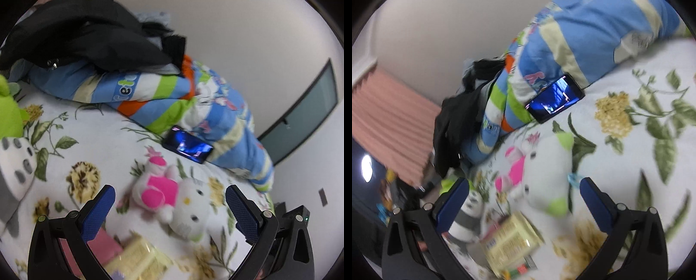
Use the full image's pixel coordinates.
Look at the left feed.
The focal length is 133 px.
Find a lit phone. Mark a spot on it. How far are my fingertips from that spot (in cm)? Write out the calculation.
Where the fingertips would meet: at (170, 181), depth ~ 13.1 cm
Lit phone: at (187, 145), depth ~ 39.5 cm
Forward = object depth - fingertip depth = 39.5 - 13.1 = 26.4 cm
Right of the fingertips ~ 4.8 cm
Down from the fingertips ~ -3.9 cm
Total distance = sqrt(forward**2 + right**2 + down**2) = sqrt(26.4**2 + 4.8**2 + (-3.9)**2) = 27.1 cm
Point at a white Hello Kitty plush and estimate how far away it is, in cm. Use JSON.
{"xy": [172, 200], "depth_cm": 23.1}
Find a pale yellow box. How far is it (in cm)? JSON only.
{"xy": [137, 256], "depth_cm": 15.2}
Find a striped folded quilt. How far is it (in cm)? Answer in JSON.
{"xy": [172, 90], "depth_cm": 34.9}
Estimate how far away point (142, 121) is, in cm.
36.9
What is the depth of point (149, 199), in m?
0.192
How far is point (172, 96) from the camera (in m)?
0.359
